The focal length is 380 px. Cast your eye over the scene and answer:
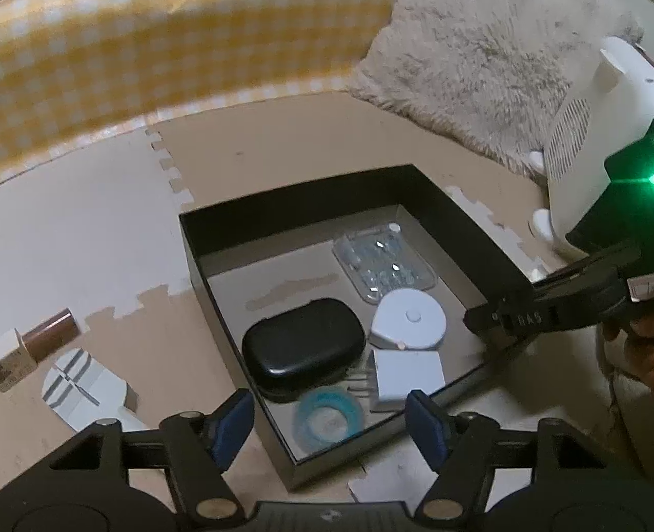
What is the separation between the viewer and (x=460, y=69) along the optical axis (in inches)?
17.41

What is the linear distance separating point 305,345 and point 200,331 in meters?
0.084

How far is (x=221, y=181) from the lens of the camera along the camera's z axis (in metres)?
0.377

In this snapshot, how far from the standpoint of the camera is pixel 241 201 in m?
0.254

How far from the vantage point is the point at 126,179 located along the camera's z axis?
0.369 meters

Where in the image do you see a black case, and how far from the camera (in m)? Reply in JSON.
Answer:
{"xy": [302, 341], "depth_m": 0.225}

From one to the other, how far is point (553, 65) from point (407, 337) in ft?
1.364

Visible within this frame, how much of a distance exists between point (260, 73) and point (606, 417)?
1.896 ft

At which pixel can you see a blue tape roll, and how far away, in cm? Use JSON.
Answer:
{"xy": [328, 416], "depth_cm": 21.9}

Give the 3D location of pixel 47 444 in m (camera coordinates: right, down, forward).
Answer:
(-0.186, 0.111, 0.182)

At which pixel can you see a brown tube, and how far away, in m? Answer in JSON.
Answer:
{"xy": [51, 331], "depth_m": 0.219}

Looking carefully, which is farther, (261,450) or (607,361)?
(607,361)

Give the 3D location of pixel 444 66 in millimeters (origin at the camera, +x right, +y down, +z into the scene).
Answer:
(157, -275, 453)

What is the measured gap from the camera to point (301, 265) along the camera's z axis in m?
0.306

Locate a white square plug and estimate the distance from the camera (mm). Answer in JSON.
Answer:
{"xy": [407, 372], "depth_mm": 227}

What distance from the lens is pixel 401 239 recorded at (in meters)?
0.335

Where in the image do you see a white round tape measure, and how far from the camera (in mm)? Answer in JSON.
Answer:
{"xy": [410, 318], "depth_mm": 263}

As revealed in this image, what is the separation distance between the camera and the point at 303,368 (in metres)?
0.214

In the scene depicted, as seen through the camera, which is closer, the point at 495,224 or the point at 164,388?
the point at 164,388

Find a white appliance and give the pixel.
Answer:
(622, 139)

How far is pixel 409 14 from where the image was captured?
47.0 cm

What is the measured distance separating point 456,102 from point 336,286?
0.340 metres

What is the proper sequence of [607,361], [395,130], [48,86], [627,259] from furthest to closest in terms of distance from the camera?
1. [395,130]
2. [48,86]
3. [607,361]
4. [627,259]
